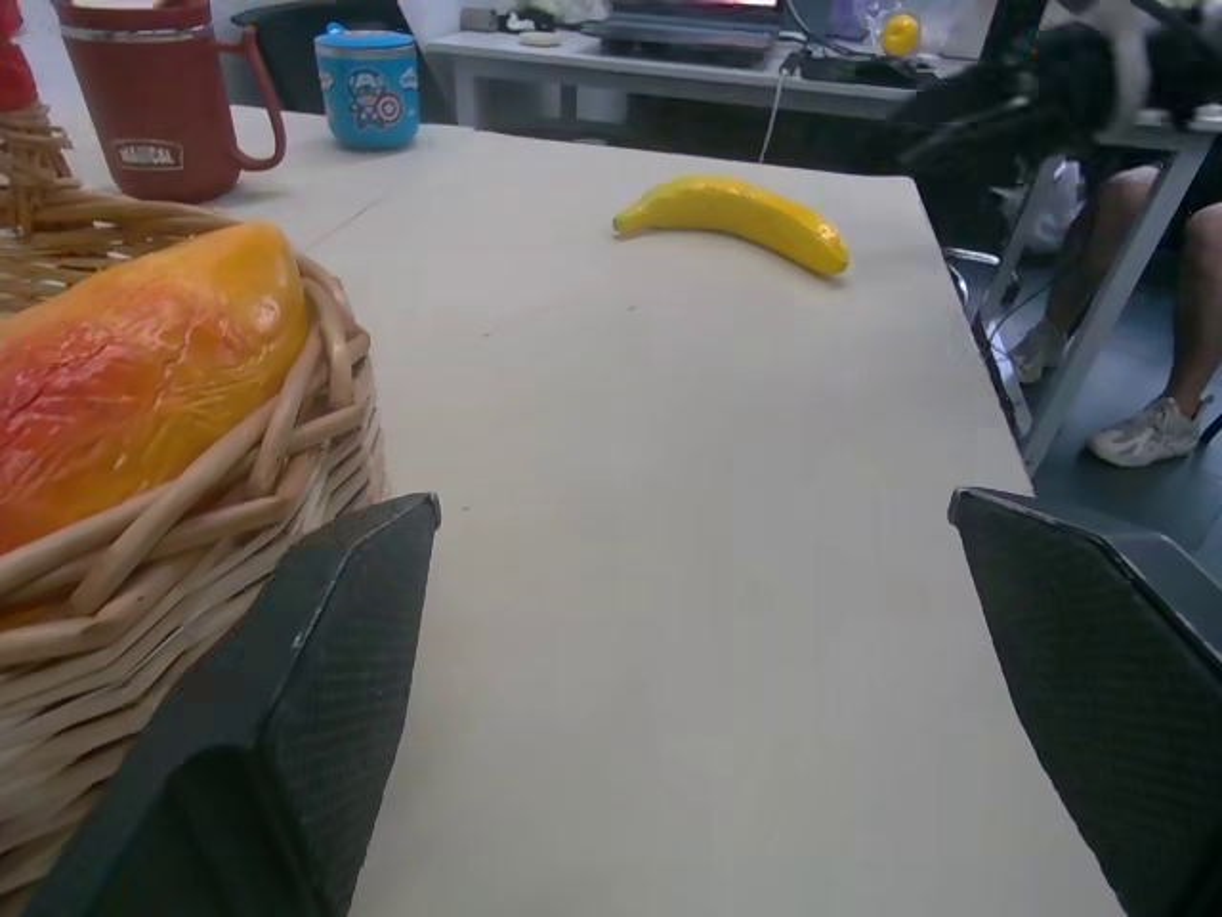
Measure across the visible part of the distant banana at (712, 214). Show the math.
Actual span ≈ 14.1 cm
Endpoints: (637, 199), (845, 241)
Apparent span = √((845 - 637)² + (241 - 199)²) = 212 px
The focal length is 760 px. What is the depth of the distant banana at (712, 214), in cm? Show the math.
Depth = focal length × actual span / apparent span = 760 × 14.1 / 212 = 50.5 cm
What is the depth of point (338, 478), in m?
0.15
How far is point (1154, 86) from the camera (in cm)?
38.3
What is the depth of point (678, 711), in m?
0.21
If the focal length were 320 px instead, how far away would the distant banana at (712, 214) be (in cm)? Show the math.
Depth = focal length × actual span / apparent span = 320 × 14.1 / 212 = 21.3 cm
